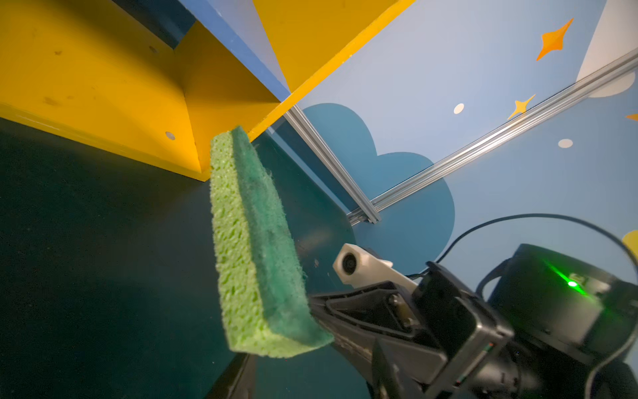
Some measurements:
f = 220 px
which of the surface at column 156, row 275 and the surface at column 360, row 221 does the camera see from farther away
The surface at column 360, row 221 is farther.
is the surface at column 561, row 199 behind the surface at column 129, row 238 depth-wise
Write 1 for yes and 0 for no.
1
What's the depth of the surface at column 58, row 294 in this frame?
It's roughly 0.130 meters from the lens.
What's the depth to the surface at column 361, row 226?
0.798 meters.
camera to the surface at column 83, row 304 distance pls
Estimated at 0.137 meters.
How long would a straight line from the surface at column 129, row 238 to the surface at column 360, row 221 be?
Around 0.700 meters.
